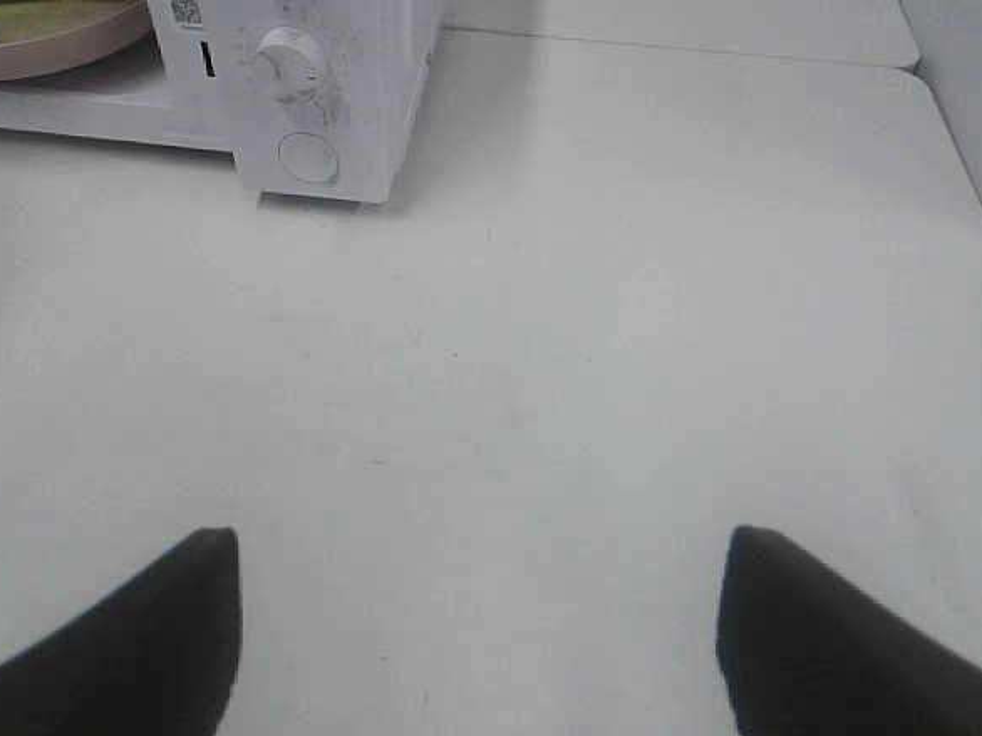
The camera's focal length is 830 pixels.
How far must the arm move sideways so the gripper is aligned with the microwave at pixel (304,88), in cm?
8.7 cm to the left.
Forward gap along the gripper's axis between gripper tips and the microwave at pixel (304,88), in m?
About 0.367 m.
